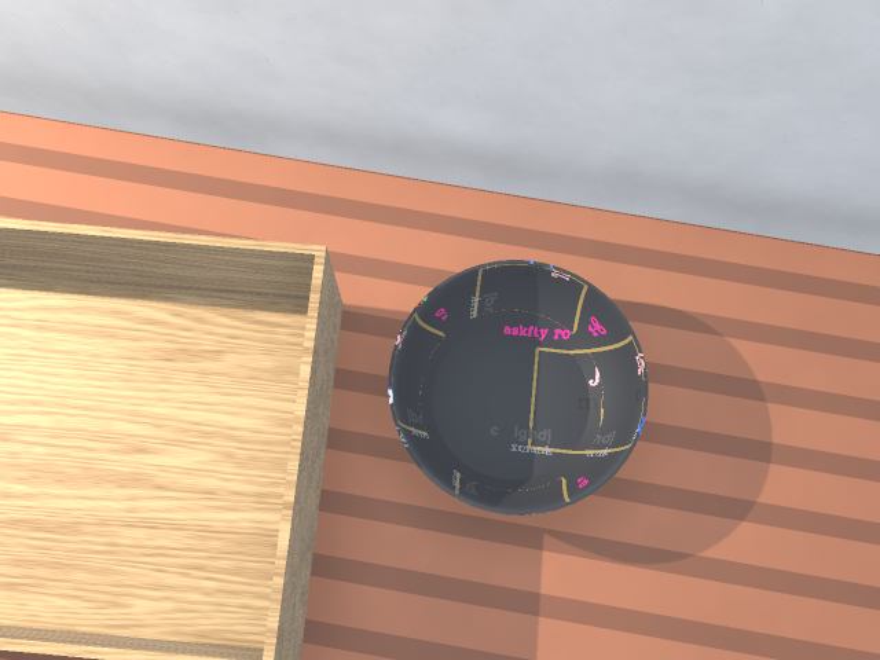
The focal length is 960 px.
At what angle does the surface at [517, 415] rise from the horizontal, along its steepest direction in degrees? 0 deg
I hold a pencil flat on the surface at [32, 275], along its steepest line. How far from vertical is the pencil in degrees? 1 deg
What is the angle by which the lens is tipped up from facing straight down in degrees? 16 deg
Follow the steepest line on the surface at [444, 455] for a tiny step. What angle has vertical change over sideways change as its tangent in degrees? 46 deg
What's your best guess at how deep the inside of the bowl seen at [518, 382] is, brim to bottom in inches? 1.8 inches
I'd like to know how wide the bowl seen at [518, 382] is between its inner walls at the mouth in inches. 5.2 inches
